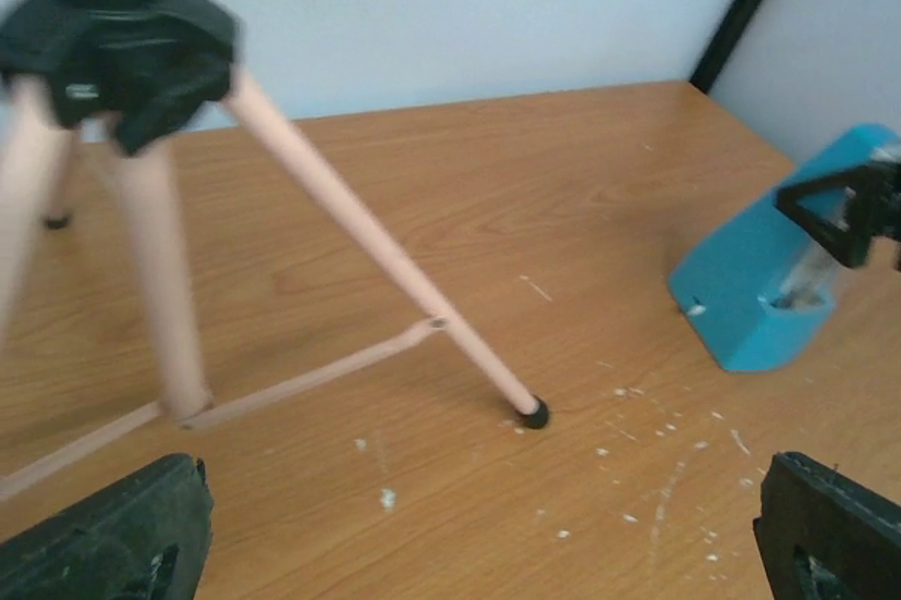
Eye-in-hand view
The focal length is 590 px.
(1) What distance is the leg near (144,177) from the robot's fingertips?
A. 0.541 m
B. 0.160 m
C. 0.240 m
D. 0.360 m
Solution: B
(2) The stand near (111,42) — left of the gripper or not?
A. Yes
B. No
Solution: A
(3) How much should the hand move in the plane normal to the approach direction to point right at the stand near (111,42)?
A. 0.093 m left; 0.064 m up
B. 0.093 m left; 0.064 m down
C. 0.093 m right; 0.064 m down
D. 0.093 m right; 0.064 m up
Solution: A
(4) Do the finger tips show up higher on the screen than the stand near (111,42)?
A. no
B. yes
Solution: A
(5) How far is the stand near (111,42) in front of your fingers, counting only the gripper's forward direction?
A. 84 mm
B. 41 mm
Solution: A
